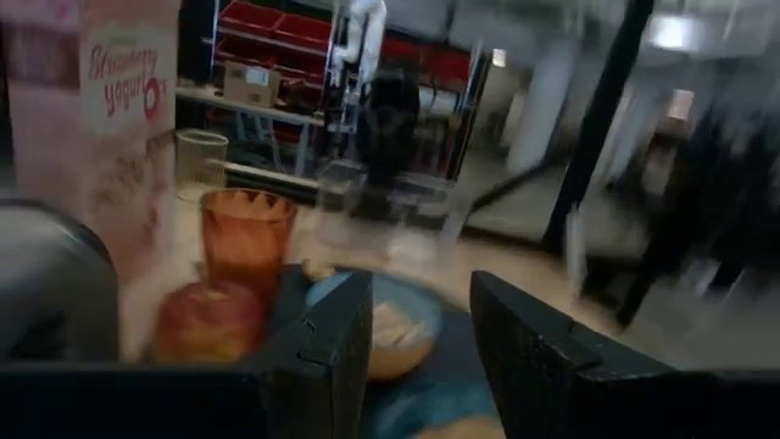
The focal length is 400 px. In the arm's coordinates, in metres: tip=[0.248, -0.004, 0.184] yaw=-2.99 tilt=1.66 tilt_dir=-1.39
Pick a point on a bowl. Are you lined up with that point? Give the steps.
Bowl: pixel (394, 360)
Spot straight below the gripper: below the picture
Error right in the picture ≈ 0.029 m
Error up in the picture ≈ 0.179 m
Picture right, in the arm's axes = (cos(yaw), sin(yaw)) = (cos(-2.99), sin(-2.99)) = (-0.989, -0.151)
Picture up, in the arm's axes = (-sin(yaw), cos(yaw)) = (0.151, -0.989)
Move = error right × picture right + error up × picture up = 0.029 × (-0.989, -0.151) + 0.179 × (0.151, -0.989) = (-0.002, -0.181) m
Goal = tip + move = (0.248, -0.004) + (-0.002, -0.181) = (0.246, -0.185) m
Length of the move = √((-0.002)² + (-0.181)²) = 0.181 m
Lined up (within 0.02 m)? 0.181 ≥ 0.02, so no
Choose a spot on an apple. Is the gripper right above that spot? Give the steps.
Apple: pixel (212, 312)
Spot straight below the gripper: below the picture
Error right in the picture ≈ -0.104 m
Error up in the picture ≈ 0.137 m
Picture right, in the arm's axes = (cos(yaw), sin(yaw)) = (cos(-2.99), sin(-2.99)) = (-0.989, -0.151)
Picture up, in the arm's axes = (-sin(yaw), cos(yaw)) = (0.151, -0.989)
Move = error right × picture right + error up × picture up = -0.104 × (-0.989, -0.151) + 0.137 × (0.151, -0.989) = (0.124, -0.120) m
Goal = tip + move = (0.248, -0.004) + (0.124, -0.120) = (0.372, -0.124) m
Length of the move = √(0.124² + (-0.120)²) = 0.173 m
Lined up (within 0.02 m)? 0.173 ≥ 0.02, so no
